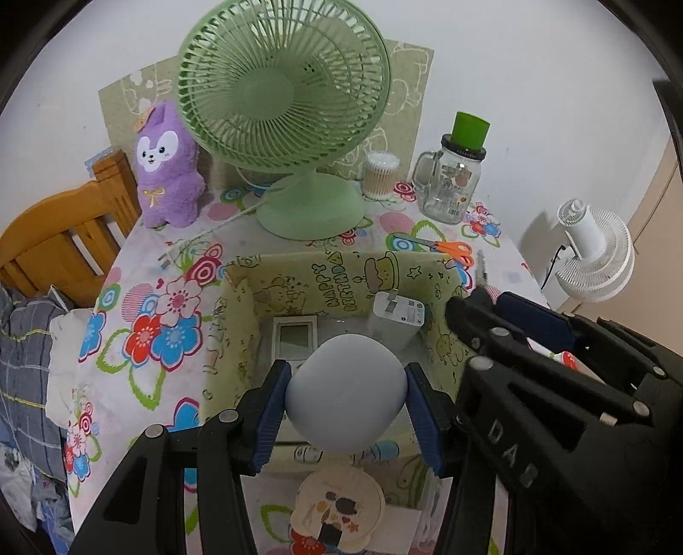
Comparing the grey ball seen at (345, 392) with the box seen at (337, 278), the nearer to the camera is the grey ball.
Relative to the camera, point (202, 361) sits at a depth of 0.246 m.
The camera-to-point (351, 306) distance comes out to 0.256 m.
